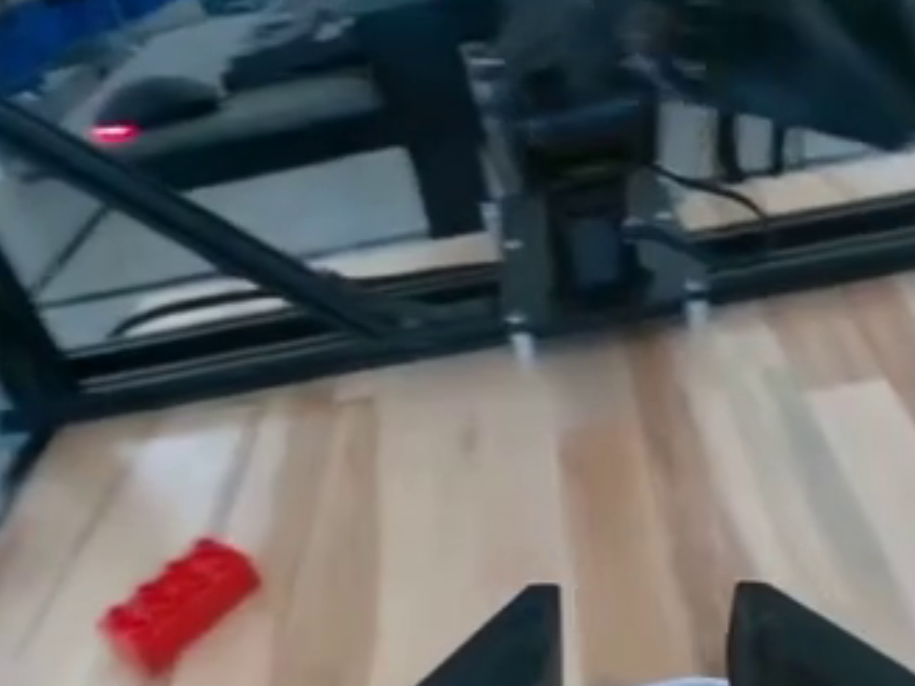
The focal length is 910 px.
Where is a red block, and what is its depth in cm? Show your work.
Position in the image: (179, 603)
Endpoints: (124, 653), (236, 552)
Size in the image = √((236 − 124)² + (653 − 552)²) = 151 px
True size ≈ 6.3 cm
Distance from the camera = focal length × true size ÷ size in the image = 910 × 6.3 ÷ 151 = 38.0 cm
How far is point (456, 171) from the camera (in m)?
0.923
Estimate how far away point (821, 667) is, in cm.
8.1
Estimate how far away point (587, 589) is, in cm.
38.9
